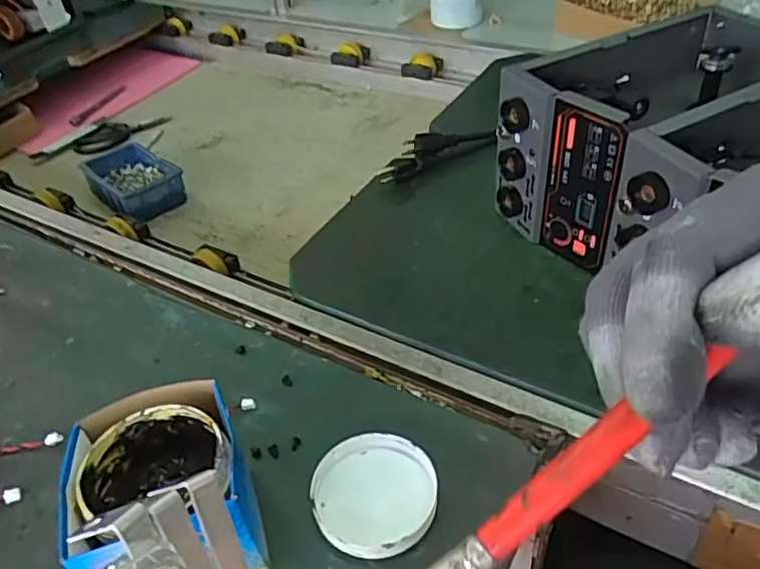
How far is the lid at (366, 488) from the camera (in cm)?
43.8
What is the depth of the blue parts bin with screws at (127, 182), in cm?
89.2
